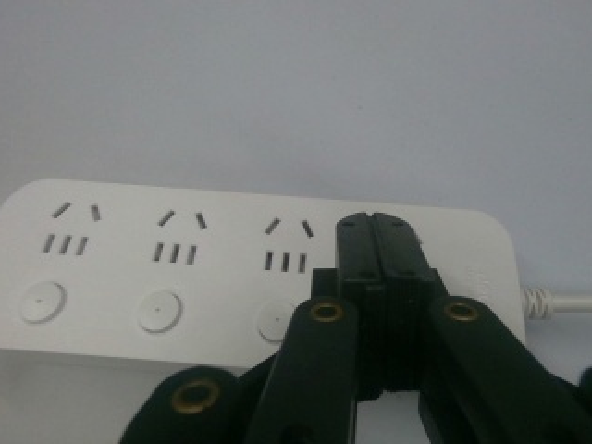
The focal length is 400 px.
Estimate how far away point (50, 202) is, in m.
0.158
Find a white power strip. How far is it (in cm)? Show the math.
Location: (148, 272)
Opposite edges: (234, 367), (247, 194)
Apparent size = √((247 - 234)² + (367 - 194)²) = 173 px
Actual size ≈ 6.6 cm
Depth = focal length × actual size / apparent size = 400 × 6.6 / 173 = 15.3 cm
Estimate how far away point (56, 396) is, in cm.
15.6
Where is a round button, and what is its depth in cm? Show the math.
Location: (160, 311)
Opposite edges: (150, 329), (168, 293)
Apparent size = √((168 - 150)² + (329 - 293)²) = 40 px
Actual size ≈ 1.3 cm
Depth = focal length × actual size / apparent size = 400 × 1.3 / 40 = 13.0 cm
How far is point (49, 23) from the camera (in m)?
0.244
